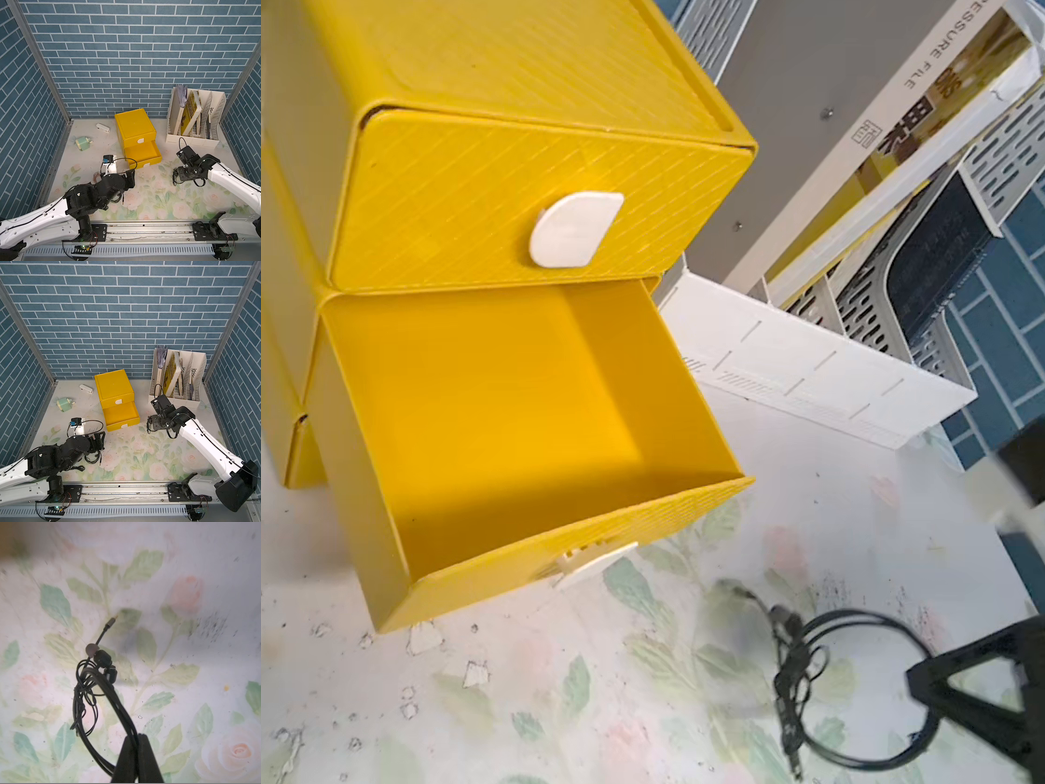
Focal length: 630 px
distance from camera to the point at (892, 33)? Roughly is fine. 44 cm
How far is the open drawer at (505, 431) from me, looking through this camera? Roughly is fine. 31 cm
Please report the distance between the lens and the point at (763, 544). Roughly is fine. 51 cm
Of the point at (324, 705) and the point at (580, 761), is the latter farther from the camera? Yes
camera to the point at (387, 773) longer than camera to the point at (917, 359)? No
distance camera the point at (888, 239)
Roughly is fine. 67 cm
